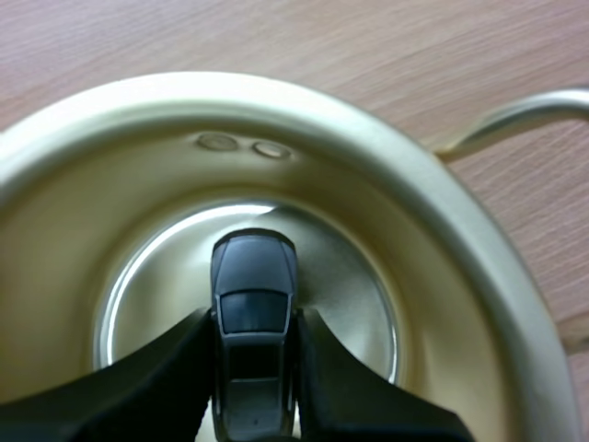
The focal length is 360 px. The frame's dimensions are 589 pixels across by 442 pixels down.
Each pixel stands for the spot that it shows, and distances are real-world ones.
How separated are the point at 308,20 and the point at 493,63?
0.076 meters

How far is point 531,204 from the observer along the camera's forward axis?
138 millimetres

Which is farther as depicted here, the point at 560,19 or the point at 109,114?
the point at 560,19

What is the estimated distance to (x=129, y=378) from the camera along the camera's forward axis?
0.068 m

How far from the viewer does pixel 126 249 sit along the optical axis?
139mm

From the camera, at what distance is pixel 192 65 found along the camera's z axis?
0.147m

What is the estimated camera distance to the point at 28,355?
0.117 m

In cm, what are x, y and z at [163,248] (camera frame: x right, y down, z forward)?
(-5.3, 0.9, 14.3)

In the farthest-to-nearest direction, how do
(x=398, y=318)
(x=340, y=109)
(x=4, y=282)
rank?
(x=398, y=318)
(x=4, y=282)
(x=340, y=109)

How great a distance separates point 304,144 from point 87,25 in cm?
13.1

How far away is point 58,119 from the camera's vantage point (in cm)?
8.1

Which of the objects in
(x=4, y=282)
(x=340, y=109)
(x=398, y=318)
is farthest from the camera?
(x=398, y=318)

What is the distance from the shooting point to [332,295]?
13.9 cm

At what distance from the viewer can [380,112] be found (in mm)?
141

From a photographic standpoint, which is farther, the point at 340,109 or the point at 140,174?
the point at 140,174

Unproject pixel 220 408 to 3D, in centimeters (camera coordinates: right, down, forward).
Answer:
(-2.3, 5.5, 10.6)

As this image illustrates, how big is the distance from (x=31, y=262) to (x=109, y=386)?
67 mm

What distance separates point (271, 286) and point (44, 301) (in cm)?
7.9

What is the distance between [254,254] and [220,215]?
1.65 inches

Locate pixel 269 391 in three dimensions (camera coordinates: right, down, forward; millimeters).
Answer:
(-8, 49, 104)

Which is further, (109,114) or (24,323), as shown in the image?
(24,323)

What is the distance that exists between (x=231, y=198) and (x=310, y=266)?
0.041 meters

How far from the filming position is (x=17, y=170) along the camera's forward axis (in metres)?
0.083
